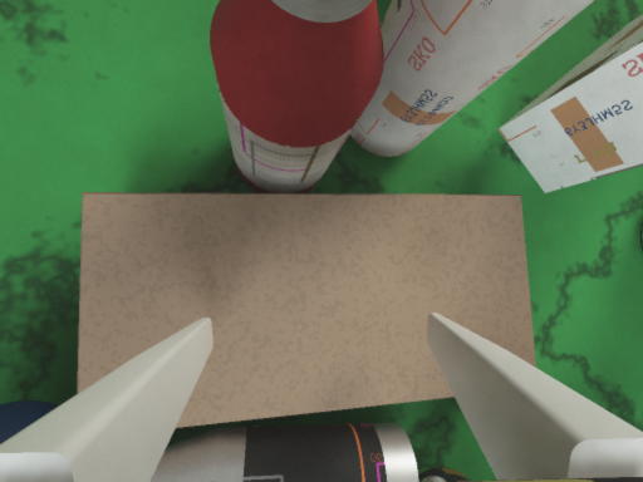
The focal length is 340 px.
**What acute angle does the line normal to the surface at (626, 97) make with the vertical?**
90 deg

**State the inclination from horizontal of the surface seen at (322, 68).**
64 deg

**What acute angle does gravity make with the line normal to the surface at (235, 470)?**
37 deg

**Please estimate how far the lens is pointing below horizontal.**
79 deg

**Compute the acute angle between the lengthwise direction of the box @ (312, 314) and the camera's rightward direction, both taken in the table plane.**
2 deg

